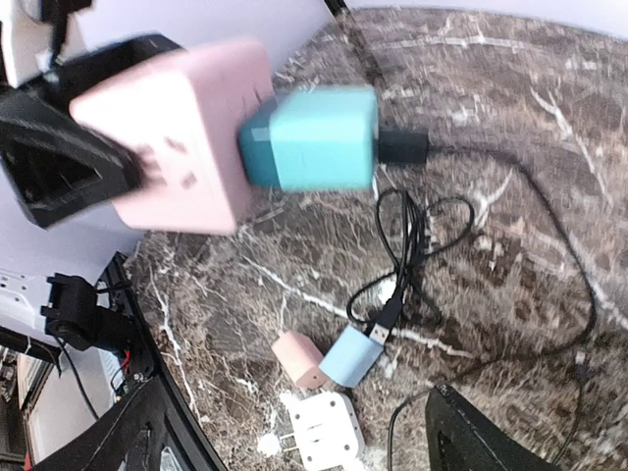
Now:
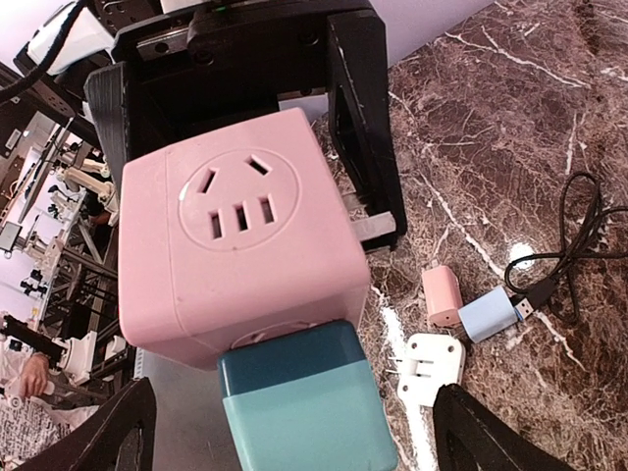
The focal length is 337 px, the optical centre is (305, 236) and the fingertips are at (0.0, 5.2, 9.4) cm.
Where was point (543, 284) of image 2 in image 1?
[389, 304]
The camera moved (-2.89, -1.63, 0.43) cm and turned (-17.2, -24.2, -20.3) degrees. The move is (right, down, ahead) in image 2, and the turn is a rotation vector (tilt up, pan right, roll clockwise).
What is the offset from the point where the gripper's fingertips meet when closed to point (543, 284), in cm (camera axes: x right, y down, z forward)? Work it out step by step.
Match in image 1: (389, 304)
Lens distortion: too large to triangulate
Depth: about 21.0 cm
Right of the camera: about 18.1 cm
Down from the camera: about 3.6 cm
From the fingertips = (right, down, depth) - fingertips = (18.1, 3.6, 21.0) - (0.0, 5.2, 9.4) = (18.1, -1.6, 11.6) cm
If I closed now, would that point be between the fingertips? no
